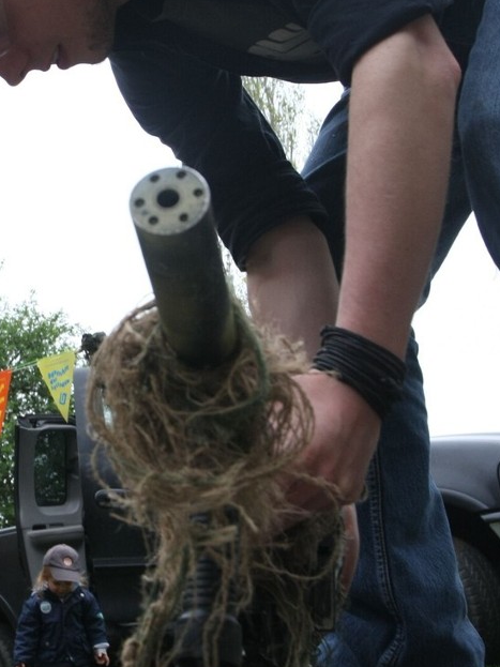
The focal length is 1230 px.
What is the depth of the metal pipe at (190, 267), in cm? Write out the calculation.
Edges: (162, 168), (207, 369)
True size ~ 22.1 cm
Size in the image = sqrt((207 - 162)**2 + (369 - 168)**2) = 206 px
Distance = focal length * true size / size in the image = 1230 * 22.1 / 206 = 132.0 cm
